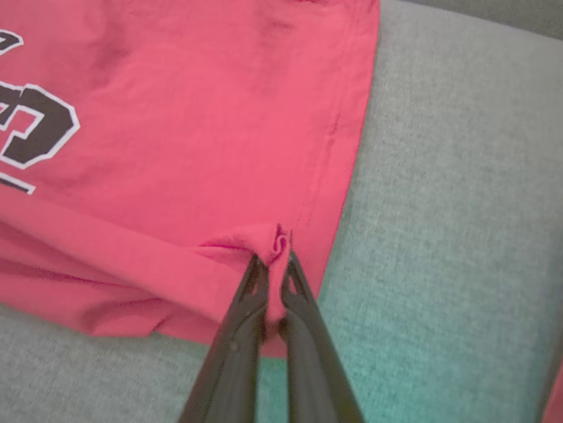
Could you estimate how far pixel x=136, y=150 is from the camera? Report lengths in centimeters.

The depth is 13.9 cm.

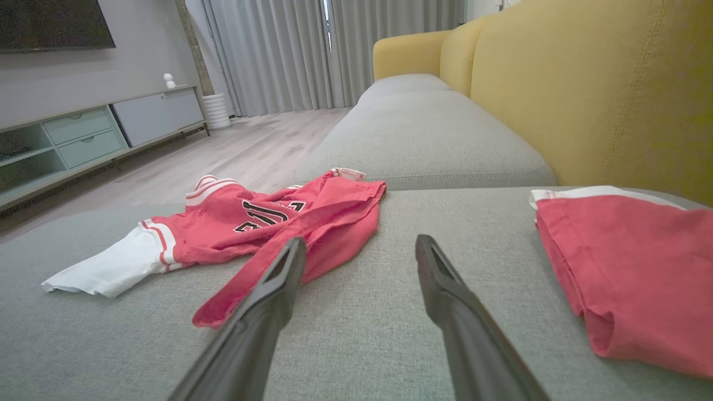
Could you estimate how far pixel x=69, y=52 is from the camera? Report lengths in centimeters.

The depth is 180.4 cm.

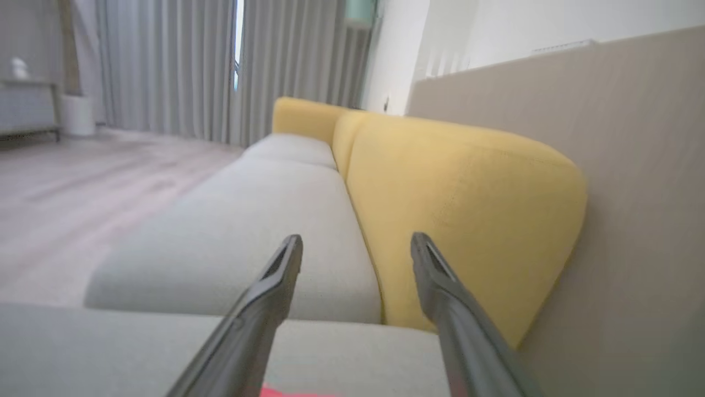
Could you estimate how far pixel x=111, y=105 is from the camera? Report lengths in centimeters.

The depth is 298.6 cm.

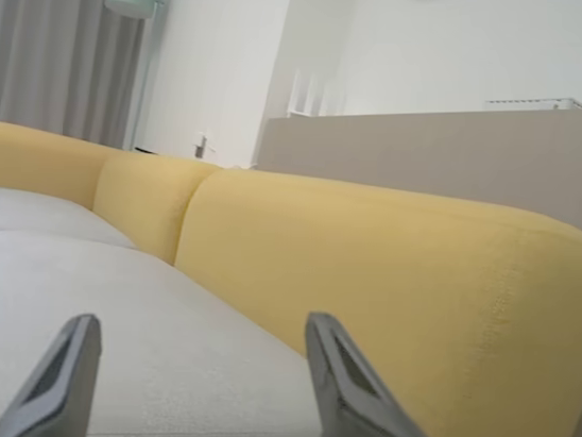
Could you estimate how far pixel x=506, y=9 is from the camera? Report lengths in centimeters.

The depth is 155.6 cm.

